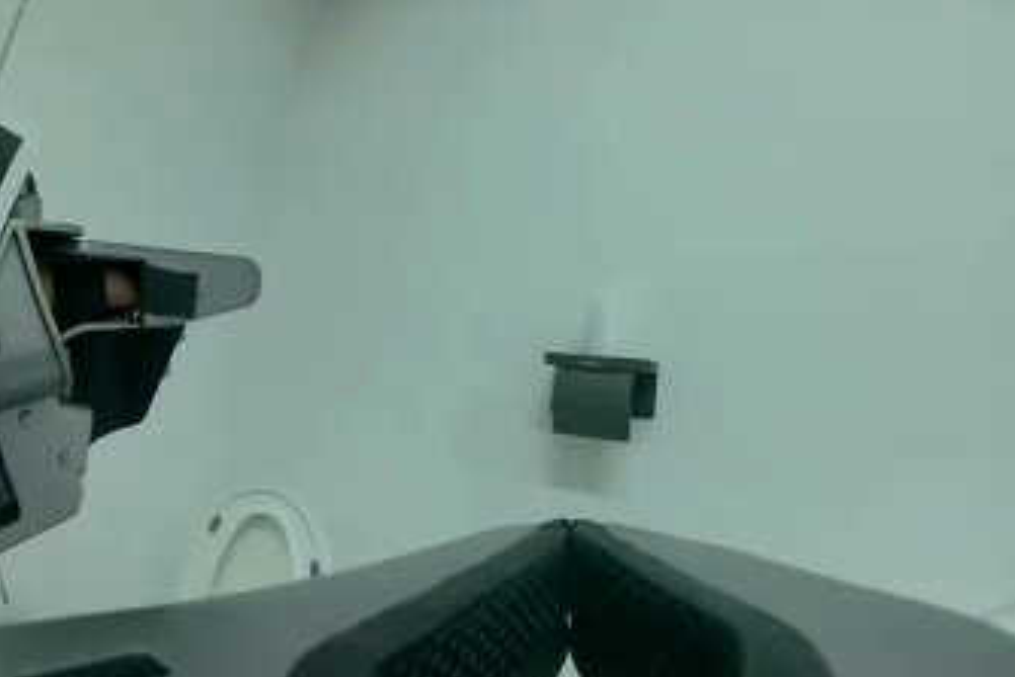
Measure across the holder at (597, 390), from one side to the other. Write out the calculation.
Real span ≈ 13.3 cm
Edge pixels: (594, 439), (602, 358)
Span in the image = √((602 - 594)² + (439 - 358)²) = 81 px
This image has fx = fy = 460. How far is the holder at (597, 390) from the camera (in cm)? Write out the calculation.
Distance from the camera = focal length × real span / span in the image = 460 × 13.3 / 81 = 75.5 cm
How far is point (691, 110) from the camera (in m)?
0.880
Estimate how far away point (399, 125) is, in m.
1.101
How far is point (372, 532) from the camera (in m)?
0.891
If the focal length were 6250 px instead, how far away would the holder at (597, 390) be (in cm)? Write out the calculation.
Distance from the camera = focal length × real span / span in the image = 6250 × 13.3 / 81 = 1026.2 cm
